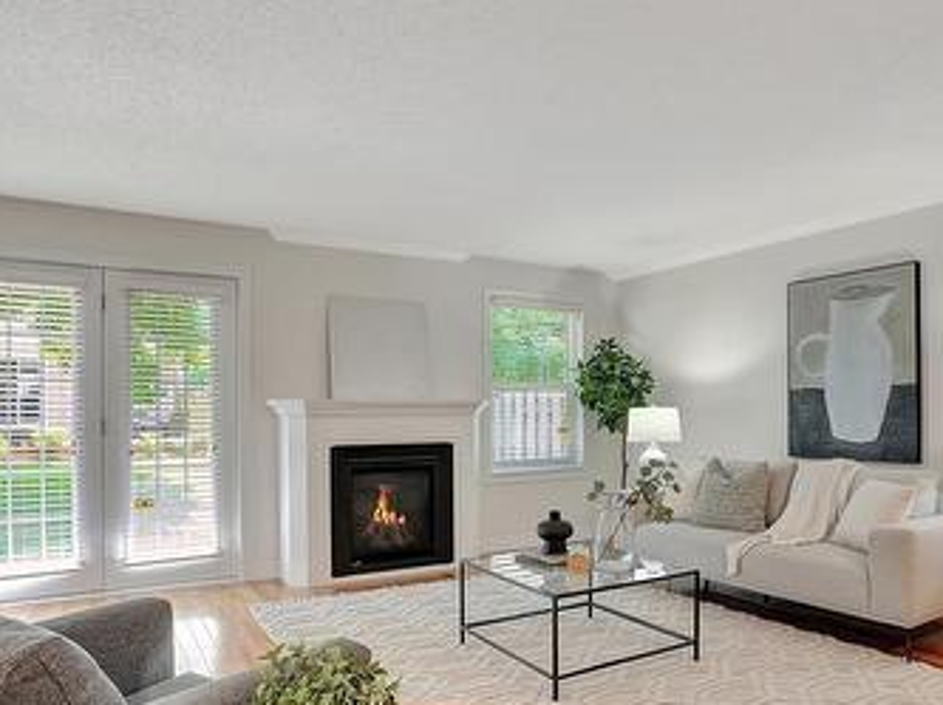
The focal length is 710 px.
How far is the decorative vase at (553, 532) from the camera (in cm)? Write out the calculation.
Edge pixels: (555, 509), (555, 556)
Physical span ≈ 25.2 cm
Apparent span = 556 - 509 = 47 px
Distance from the camera = focal length × physical span / apparent span = 710 × 25.2 / 47 = 380.7 cm
